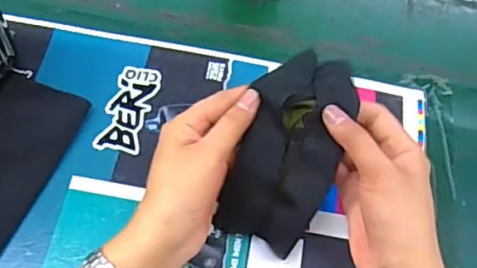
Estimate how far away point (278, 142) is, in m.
0.40
